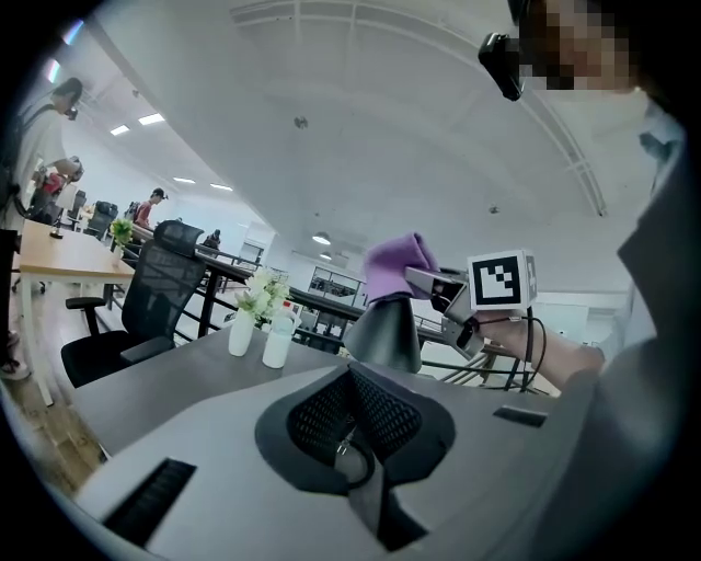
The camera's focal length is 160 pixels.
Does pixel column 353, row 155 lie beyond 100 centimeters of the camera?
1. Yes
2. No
1.
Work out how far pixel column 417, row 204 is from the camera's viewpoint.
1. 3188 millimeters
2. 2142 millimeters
1.
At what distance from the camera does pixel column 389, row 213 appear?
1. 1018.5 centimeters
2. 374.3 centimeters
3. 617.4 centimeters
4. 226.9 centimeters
2.
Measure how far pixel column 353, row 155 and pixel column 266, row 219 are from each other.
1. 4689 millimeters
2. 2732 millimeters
2.
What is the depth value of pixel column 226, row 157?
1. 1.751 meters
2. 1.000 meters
1.
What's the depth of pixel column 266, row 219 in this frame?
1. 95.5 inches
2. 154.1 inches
2.
